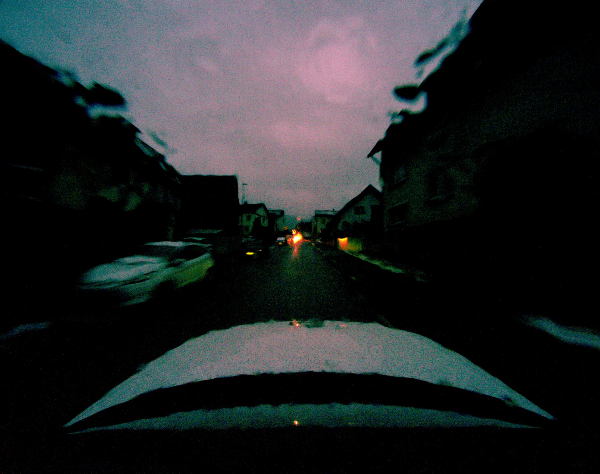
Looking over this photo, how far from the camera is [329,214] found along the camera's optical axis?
226 ft

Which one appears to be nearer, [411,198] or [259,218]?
[411,198]

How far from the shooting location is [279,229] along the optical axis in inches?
3058

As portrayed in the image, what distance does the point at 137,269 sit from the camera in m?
4.86

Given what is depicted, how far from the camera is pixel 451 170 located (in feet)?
29.1

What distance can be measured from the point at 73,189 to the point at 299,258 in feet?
42.9

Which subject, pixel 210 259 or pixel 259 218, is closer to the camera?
pixel 210 259

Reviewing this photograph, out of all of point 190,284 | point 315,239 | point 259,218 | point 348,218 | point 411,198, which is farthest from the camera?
point 315,239

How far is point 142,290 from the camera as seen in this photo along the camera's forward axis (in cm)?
469

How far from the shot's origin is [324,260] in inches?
562

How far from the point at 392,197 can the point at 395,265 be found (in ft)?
20.1

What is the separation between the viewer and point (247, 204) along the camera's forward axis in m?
53.2

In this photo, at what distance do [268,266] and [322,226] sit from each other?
57.7 metres

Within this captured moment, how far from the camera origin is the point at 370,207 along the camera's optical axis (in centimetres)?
3954

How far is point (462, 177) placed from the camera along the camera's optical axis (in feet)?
27.2

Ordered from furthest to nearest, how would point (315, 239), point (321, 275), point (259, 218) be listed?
point (315, 239)
point (259, 218)
point (321, 275)

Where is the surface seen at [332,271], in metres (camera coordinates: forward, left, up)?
(9.83, -1.24, -1.54)

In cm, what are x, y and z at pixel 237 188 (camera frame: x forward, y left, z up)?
(2513, 747, 524)

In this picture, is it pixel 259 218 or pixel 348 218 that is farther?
pixel 259 218

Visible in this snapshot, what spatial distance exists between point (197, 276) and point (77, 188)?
432 inches

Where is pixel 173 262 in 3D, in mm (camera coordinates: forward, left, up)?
(5632, 3293, -653)

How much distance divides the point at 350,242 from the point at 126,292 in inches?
702

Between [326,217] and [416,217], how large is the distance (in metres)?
57.7
